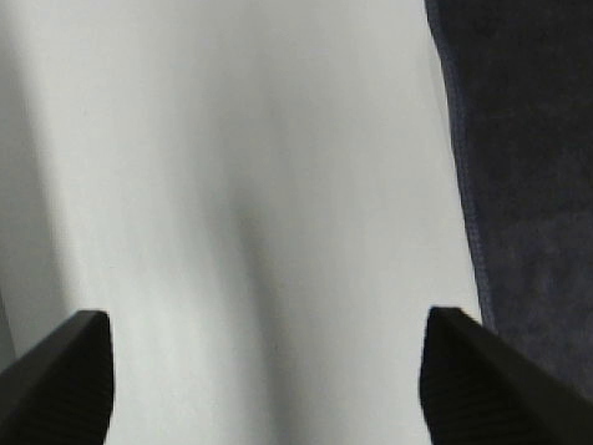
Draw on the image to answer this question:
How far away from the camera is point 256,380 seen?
1.039 feet

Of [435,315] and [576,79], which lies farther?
[576,79]

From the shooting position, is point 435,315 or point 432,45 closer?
point 435,315

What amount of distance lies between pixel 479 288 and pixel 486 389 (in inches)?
9.51

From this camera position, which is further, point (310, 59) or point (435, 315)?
point (310, 59)

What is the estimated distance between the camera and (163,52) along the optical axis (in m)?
0.309

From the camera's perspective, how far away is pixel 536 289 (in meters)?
0.331

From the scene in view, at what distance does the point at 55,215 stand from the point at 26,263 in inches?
1.09

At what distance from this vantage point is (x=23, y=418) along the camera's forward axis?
7.9 cm

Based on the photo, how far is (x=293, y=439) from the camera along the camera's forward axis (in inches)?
12.57

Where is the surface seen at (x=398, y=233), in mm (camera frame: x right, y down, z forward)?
(53, 6, 323)

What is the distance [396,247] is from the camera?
0.323m

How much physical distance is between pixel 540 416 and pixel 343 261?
0.778 ft

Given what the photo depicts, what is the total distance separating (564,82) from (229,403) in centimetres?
24.1

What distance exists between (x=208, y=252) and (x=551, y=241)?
179 mm

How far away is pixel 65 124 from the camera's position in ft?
0.998

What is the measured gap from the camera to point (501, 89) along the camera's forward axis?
326 millimetres

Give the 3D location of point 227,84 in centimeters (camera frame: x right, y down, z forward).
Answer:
(-3.6, -7.1, 31.2)

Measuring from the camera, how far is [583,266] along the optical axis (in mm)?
333

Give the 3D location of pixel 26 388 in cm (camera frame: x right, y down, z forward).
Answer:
(-3.8, 2.3, 8.6)

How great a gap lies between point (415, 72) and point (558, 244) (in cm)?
11.7
